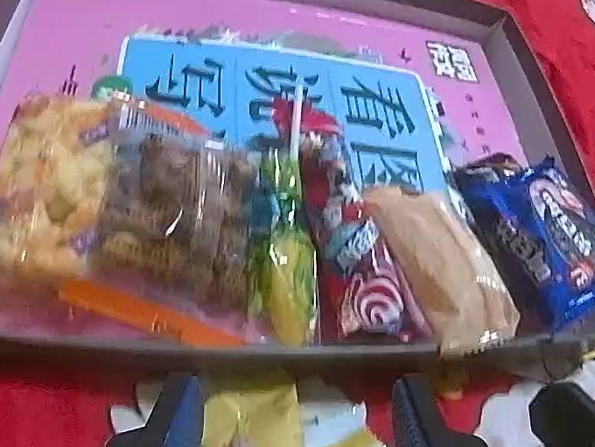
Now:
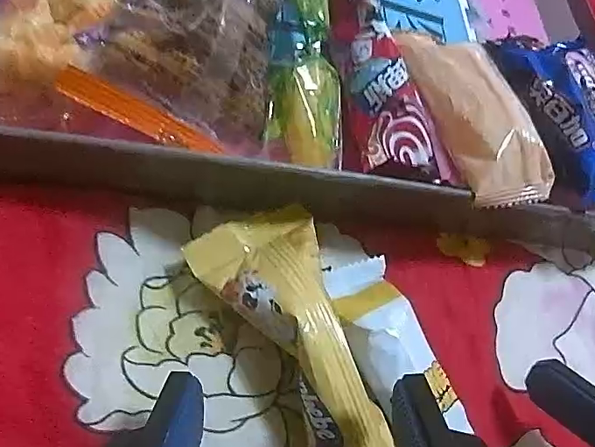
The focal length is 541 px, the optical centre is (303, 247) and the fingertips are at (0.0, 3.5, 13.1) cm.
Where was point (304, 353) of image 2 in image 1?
out of view
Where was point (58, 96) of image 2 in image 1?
[61, 297]
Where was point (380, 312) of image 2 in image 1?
out of view
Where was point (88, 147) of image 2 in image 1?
[93, 347]
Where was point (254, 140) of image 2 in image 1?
[240, 314]
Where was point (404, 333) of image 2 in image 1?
out of view
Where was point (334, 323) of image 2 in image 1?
out of view
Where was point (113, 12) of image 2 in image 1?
[101, 217]
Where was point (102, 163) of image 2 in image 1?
[107, 355]
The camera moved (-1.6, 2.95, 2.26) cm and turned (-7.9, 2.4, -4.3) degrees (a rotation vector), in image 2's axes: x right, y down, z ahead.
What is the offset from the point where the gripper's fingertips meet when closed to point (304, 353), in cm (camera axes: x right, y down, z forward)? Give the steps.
Match in image 1: out of view, so can't triangulate
Depth ≈ 13.9 cm
Right of the camera = (x - centre x) · depth / focal length = (304 - 303) · 13.9 / 541 = 0.0 cm
Down from the camera = (y - centre y) · depth / focal length = (353 - 247) · 13.9 / 541 = 2.7 cm
From the fingertips = (right, down, depth) - fingertips = (0.0, 2.7, 13.9) - (0.0, 3.5, 13.1) = (0.0, -0.8, 0.8) cm
If I closed now, would that point be between the fingertips? maybe
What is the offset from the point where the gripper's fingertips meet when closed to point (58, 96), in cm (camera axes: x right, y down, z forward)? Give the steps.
Match in image 1: (61, 297)
Lens distortion: too large to triangulate
Depth ≈ 13.5 cm
Right of the camera ≈ -6.8 cm
Down from the camera ≈ -4.2 cm
From the fingertips = (right, down, depth) - fingertips = (-6.8, -4.2, 13.5) - (0.0, 3.5, 13.1) = (-6.8, -7.7, 0.4) cm
If I closed now, would that point be between the fingertips? no
